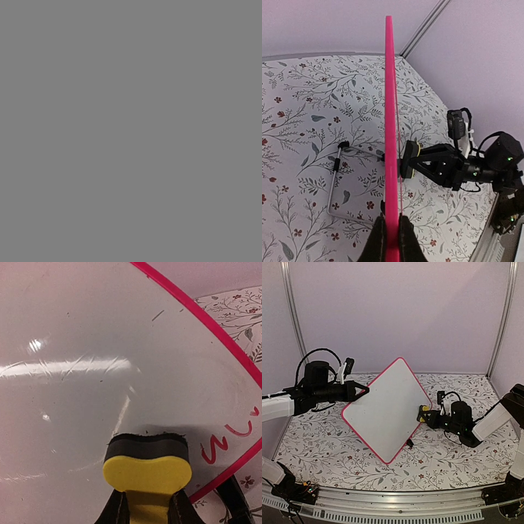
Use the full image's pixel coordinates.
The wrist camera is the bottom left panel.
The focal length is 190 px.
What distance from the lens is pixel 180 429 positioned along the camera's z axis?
0.106 metres

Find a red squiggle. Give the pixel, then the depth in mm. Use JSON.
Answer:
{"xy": [225, 445], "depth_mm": 101}

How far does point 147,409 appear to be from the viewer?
11.0cm

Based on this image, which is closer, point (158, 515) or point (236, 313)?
point (158, 515)

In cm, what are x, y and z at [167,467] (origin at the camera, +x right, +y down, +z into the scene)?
(1.4, 3.0, 6.9)

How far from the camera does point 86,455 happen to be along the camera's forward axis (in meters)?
0.122

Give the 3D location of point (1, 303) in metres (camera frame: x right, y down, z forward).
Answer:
(-0.110, -0.074, 0.118)

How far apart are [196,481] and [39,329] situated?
0.148m

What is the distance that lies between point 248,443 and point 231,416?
2.2cm

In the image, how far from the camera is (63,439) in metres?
0.123

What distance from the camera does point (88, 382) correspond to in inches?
4.52

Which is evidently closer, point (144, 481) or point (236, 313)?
point (144, 481)

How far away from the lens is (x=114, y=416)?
0.375 ft

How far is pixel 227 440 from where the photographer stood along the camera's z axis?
0.331 feet

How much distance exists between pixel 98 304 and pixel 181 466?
10.4cm

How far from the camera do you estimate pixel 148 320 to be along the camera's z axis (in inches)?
4.16

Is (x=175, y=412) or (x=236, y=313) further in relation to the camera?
(x=236, y=313)

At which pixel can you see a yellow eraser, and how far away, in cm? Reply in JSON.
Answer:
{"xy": [147, 471], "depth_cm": 7.1}

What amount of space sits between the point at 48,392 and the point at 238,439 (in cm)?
12.8
